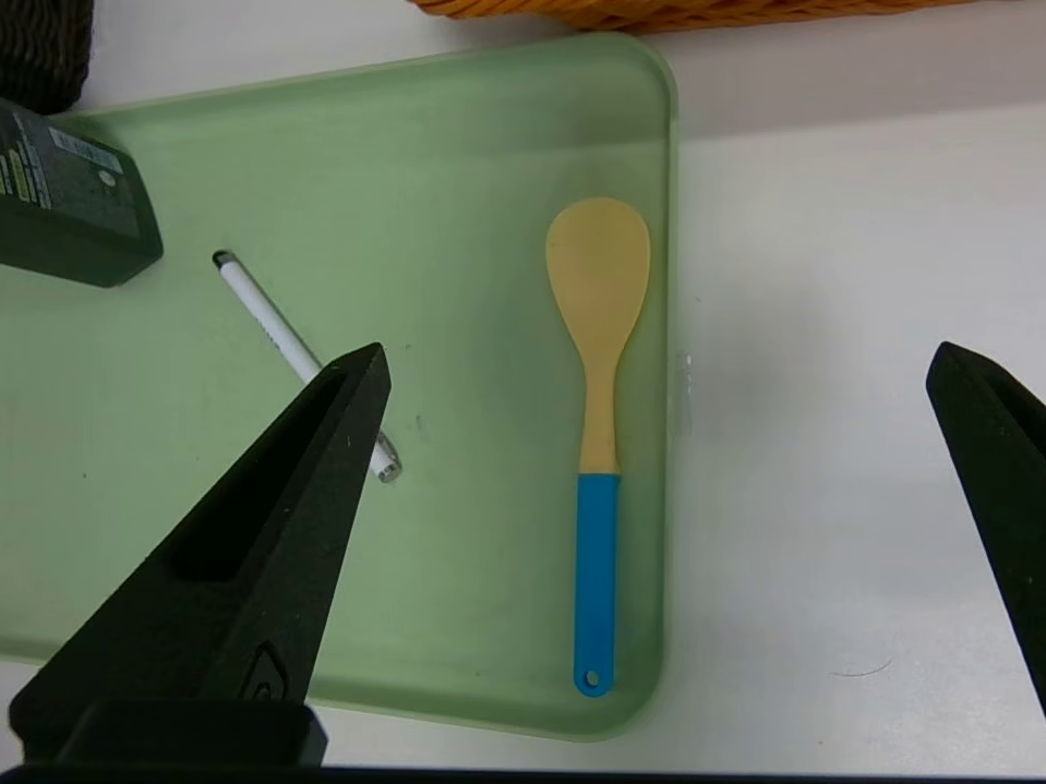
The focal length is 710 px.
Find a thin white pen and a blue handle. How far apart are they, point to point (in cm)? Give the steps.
Thin white pen: pixel (247, 290), depth ≈ 31.5 cm
Blue handle: pixel (596, 516), depth ≈ 25.4 cm
Difference in the image plane ≈ 18.0 cm
Depth difference = 31.5 - 25.4 = 6.1 cm
Total distance = √(difference in the image plane² + depth difference²) = √(18.0² + 6.1²) = 19.0 cm
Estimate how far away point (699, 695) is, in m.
0.255
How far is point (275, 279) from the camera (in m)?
0.321
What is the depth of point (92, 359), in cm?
34.6
